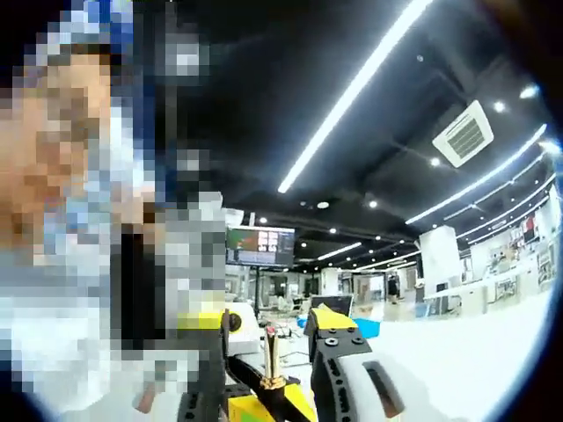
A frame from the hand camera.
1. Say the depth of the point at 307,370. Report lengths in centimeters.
44.4
